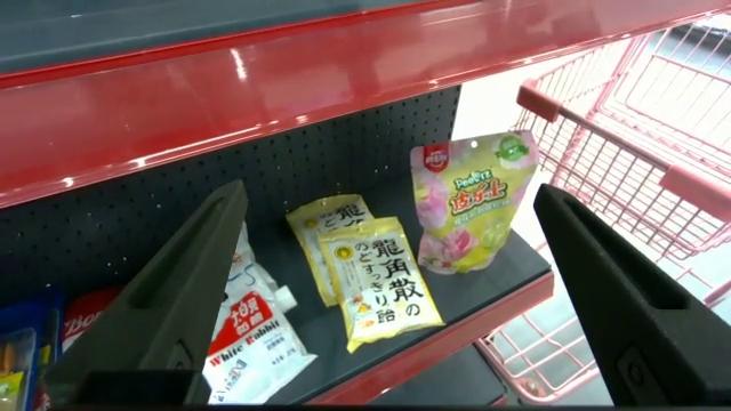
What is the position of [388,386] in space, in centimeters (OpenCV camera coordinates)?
(3.5, 23.1, 49.4)

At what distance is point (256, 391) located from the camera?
0.434 metres

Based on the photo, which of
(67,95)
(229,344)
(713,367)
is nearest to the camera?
(713,367)

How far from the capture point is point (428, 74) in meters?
0.178

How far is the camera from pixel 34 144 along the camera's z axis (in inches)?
5.00

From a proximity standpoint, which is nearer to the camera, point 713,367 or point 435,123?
point 713,367

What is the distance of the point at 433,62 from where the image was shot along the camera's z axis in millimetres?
177

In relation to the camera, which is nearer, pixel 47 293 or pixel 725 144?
pixel 47 293

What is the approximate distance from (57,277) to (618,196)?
0.770 m

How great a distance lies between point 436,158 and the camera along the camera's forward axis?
46.7cm

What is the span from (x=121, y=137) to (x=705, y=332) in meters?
0.174

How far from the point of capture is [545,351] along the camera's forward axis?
37.19 inches

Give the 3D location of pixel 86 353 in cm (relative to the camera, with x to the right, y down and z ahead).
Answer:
(-5.0, 2.6, 6.8)

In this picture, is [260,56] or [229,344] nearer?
[260,56]

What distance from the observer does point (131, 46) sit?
13.3 centimetres

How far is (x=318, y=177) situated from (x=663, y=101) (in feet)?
2.285

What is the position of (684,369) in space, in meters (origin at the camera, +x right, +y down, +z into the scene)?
(0.058, 0.028, 0.066)

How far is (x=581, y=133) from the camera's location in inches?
19.66

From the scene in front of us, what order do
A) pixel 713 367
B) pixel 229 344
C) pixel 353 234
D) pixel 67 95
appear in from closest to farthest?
pixel 713 367 → pixel 67 95 → pixel 229 344 → pixel 353 234

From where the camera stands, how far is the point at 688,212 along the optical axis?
17.22 inches

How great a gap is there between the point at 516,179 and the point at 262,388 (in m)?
0.409

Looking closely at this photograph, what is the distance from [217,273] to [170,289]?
2.0 cm

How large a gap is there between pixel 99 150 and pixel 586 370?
102.0cm
